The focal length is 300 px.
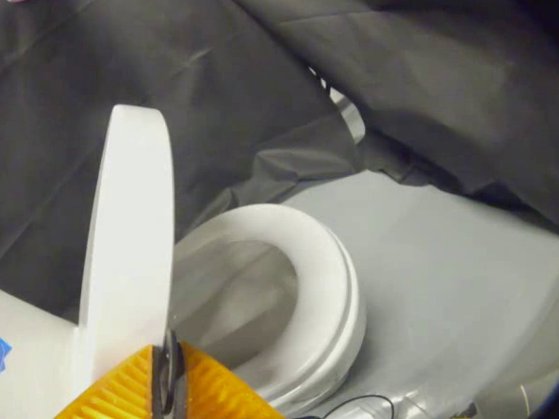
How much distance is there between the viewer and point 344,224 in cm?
94.2

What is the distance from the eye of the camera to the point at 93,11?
55.9 cm

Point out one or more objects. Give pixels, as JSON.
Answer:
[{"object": "pale grey floor", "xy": [458, 289]}, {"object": "bowl", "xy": [227, 298]}, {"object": "seat ring", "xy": [317, 298]}]

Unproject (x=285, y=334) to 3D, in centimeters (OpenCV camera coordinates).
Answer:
(1.6, 15.2, 30.6)

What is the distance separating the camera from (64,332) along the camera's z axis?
0.42 metres

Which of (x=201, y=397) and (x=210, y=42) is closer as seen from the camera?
(x=201, y=397)

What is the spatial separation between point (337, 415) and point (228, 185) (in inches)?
36.43

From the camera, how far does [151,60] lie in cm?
75.1

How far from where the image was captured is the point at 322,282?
0.33m

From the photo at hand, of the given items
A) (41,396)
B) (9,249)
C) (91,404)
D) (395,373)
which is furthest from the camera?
(9,249)

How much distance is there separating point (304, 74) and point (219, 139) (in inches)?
15.98

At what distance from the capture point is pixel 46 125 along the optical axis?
0.64m

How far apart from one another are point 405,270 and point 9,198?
3.722 feet

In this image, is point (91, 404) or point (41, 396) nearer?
point (91, 404)

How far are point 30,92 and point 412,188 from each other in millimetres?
1159

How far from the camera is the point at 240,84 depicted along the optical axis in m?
0.92

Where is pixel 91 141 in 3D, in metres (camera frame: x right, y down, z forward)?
(-0.534, -0.245, 0.753)

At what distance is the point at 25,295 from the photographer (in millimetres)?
785
